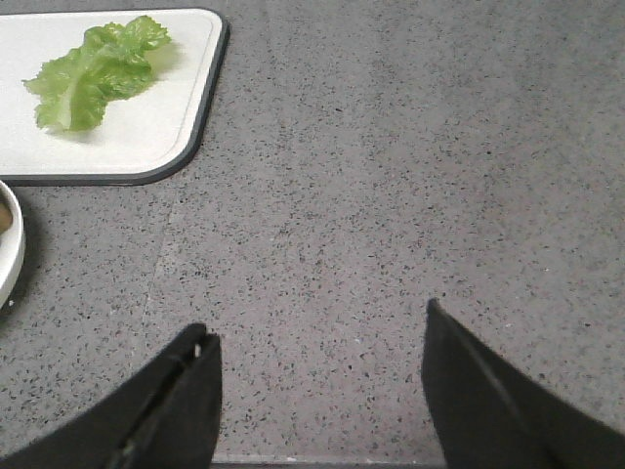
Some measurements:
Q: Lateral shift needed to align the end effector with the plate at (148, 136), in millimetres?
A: left 135 mm
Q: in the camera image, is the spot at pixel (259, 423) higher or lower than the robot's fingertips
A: lower
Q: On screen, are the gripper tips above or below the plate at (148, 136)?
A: below
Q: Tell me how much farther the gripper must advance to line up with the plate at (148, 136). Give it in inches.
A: about 11.5 in
